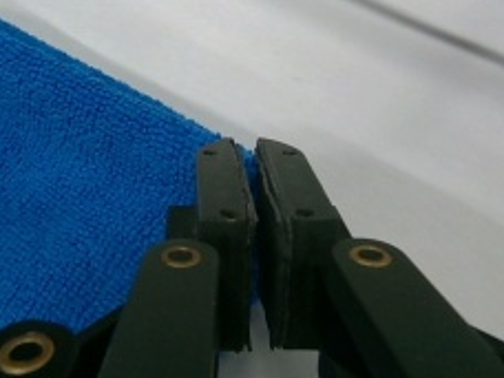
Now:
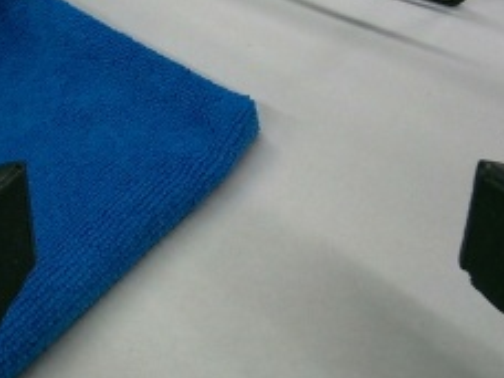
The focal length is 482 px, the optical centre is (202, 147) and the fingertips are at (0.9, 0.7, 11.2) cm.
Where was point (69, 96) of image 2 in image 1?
[11, 173]
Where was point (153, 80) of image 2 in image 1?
[137, 151]
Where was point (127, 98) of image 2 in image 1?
[101, 176]
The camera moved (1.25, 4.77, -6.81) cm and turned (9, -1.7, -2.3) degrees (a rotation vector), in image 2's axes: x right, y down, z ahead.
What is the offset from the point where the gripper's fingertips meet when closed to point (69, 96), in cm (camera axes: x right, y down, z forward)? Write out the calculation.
Same point in image 1: (11, 173)
Lens distortion: small
With the camera's turn undone = (11, 173) rotated by (-9, 1.7, 2.3) degrees = (21, 242)
Parallax in y = 242 − 96 = 146 px
Pixels from centre = 242 − 147 = 95 px
Depth = (focal length × move down − pixels from centre × move ahead) / parallax = (482 × 4.77 − 95 × (-6.81)) / 146 = (2299.14 − (-646.95)) / 146 = 2946.09 / 146 = 20.2 cm
Right of the camera = (x − centre x) × depth / focal length = (69 − 202) × 20.2 / 482 = -5.6 cm
Down from the camera = (y − centre y) × depth / focal length = (96 − 147) × 20.2 / 482 = -2.1 cm
Offset = (right, down, depth) − fingertips = (-5.6, -2.1, 20.2) − (0.9, 0.7, 11.2) = (-6.5, -2.8, 9.0) cm
Would closing now pinch that exact spot? no
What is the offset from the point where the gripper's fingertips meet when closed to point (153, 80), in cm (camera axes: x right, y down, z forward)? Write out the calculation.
Same point in image 1: (137, 151)
Lens distortion: small
With the camera's turn undone = (137, 151) rotated by (-9, 1.7, 2.3) degrees = (149, 225)
Parallax in y = 225 − 80 = 145 px
Pixels from centre = 225 − 147 = 78 px
Depth = (focal length × move down − pixels from centre × move ahead) / parallax = (482 × 4.77 − 78 × (-6.81)) / 145 = (2299.14 − (-531.18)) / 145 = 2830.32 / 145 = 19.5 cm
Right of the camera = (x − centre x) × depth / focal length = (153 − 202) × 19.5 / 482 = -2.0 cm
Down from the camera = (y − centre y) × depth / focal length = (80 − 147) × 19.5 / 482 = -2.7 cm
Offset = (right, down, depth) − fingertips = (-2.0, -2.7, 19.5) − (0.9, 0.7, 11.2) = (-2.9, -3.4, 8.3) cm
Would closing now pinch that exact spot? no
